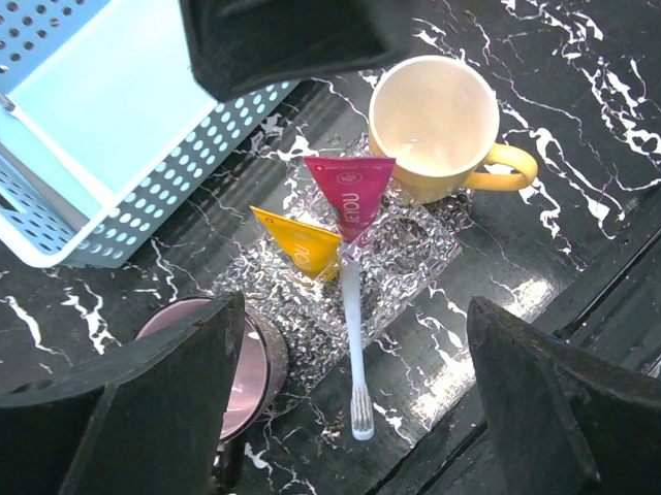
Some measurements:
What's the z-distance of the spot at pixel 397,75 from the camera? 11.1 in.
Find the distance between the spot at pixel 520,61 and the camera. 15.4 in.
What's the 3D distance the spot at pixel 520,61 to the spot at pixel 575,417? 15.6 in.
